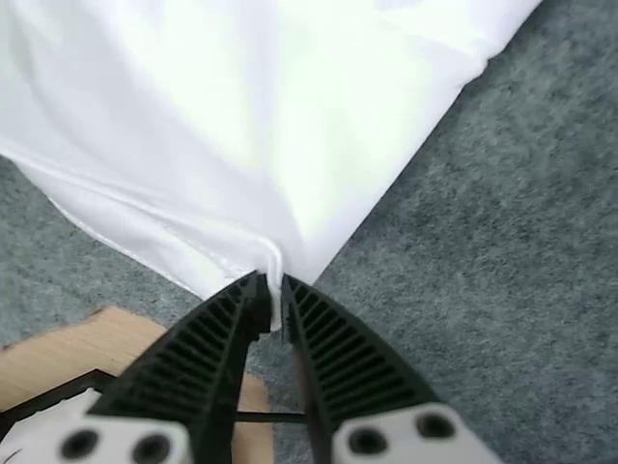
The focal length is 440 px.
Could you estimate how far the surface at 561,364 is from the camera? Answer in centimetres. ~18.6 centimetres.
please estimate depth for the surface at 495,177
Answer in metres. ~0.152 metres.
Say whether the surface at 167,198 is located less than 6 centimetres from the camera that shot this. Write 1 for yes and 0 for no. 0
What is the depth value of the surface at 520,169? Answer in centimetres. ~15.0 centimetres.
